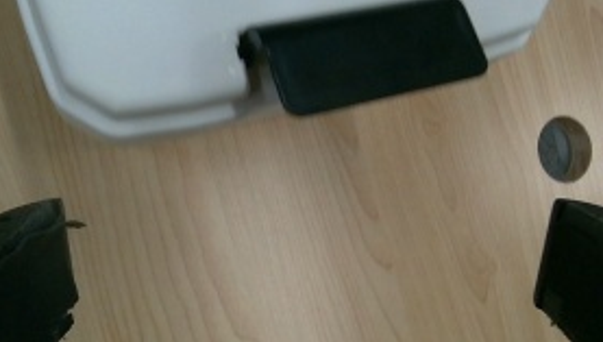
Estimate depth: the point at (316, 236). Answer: I'd estimate 295 mm.
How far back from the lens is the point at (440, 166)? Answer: That's 328 mm.
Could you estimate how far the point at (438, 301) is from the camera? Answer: I'd estimate 321 mm.
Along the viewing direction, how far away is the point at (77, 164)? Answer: About 252 mm from the camera.
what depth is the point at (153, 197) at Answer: It's 264 mm away.
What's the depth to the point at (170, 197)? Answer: 268 mm.
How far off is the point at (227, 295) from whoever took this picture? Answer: It's about 275 mm away.
